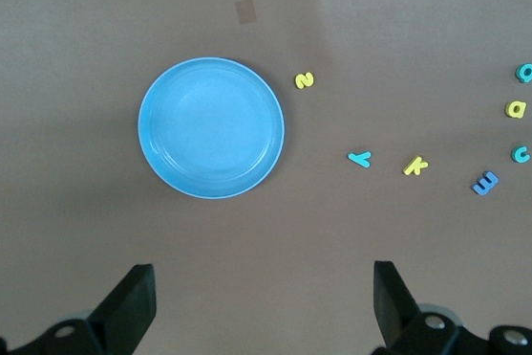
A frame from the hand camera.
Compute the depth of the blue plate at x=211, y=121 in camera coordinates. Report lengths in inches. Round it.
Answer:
21 inches
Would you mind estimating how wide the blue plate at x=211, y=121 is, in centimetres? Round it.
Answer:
20 centimetres
